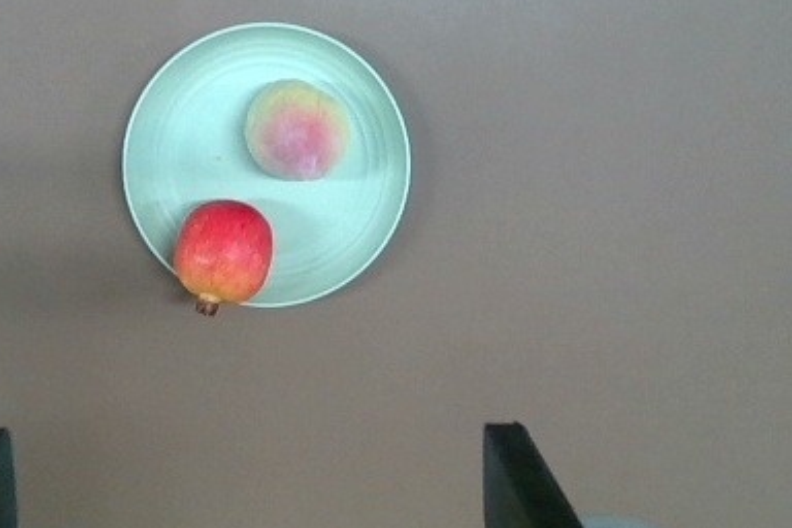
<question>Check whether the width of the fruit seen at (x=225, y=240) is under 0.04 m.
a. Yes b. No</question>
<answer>b. No</answer>
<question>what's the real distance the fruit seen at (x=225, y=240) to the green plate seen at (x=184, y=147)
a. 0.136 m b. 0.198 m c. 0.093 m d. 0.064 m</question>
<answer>c. 0.093 m</answer>
